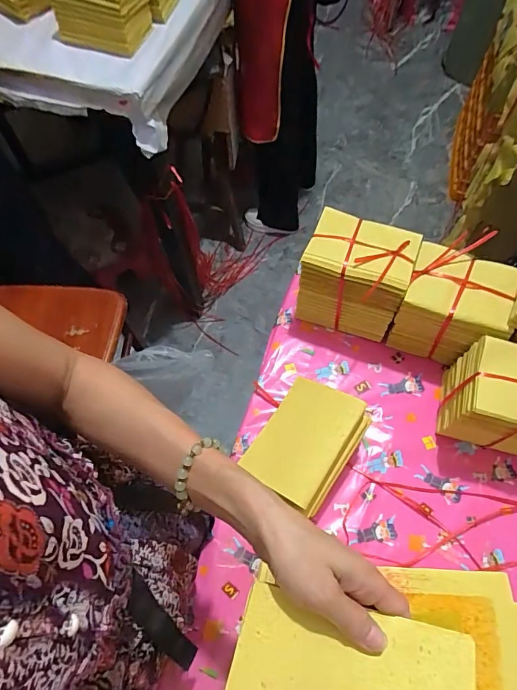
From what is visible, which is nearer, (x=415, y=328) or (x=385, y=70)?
(x=415, y=328)

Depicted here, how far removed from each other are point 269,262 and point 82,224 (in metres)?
0.710

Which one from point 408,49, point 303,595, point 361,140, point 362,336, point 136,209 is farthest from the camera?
point 408,49

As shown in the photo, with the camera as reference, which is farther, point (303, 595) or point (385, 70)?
point (385, 70)

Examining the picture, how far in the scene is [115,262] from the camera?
160.4 centimetres

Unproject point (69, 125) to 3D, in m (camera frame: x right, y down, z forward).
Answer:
(-0.629, -0.718, 1.548)

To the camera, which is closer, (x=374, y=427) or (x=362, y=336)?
(x=374, y=427)

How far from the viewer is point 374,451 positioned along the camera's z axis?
616 mm

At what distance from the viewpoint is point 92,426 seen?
347 millimetres

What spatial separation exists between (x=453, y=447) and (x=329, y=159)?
1.681m

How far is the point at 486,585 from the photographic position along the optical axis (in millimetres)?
347

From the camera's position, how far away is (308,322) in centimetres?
73.2

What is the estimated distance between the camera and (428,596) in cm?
34.0

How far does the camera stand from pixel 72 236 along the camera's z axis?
64.26 inches

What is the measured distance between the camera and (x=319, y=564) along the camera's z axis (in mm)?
247

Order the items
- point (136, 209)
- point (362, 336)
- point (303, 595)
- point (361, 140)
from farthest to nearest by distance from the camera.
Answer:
point (361, 140) → point (136, 209) → point (362, 336) → point (303, 595)

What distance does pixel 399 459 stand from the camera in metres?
0.610

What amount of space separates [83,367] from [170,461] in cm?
11.7

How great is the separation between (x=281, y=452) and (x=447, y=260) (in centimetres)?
38.2

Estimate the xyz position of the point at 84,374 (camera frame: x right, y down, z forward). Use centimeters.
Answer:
(-14.6, 2.8, 35.6)

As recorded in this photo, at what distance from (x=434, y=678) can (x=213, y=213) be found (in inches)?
68.25

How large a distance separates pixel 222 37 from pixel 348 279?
48.59 inches

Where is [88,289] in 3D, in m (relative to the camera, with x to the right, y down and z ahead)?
(-0.462, -0.139, 1.187)
